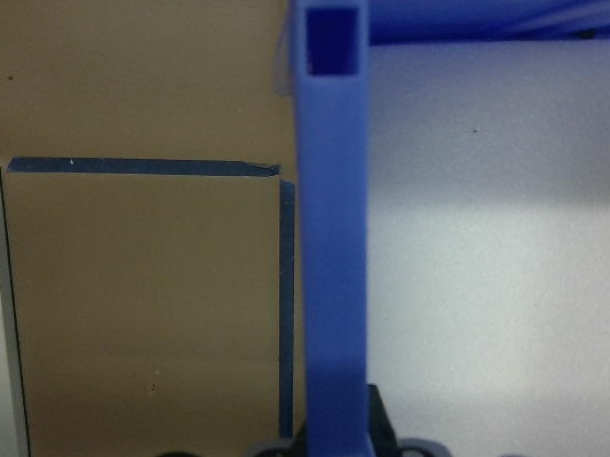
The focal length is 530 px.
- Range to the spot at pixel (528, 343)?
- ~33.5 centimetres
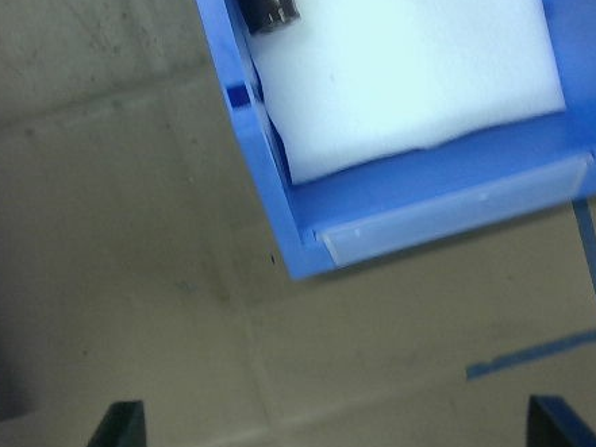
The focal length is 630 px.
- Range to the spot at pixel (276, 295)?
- ~42.1 centimetres
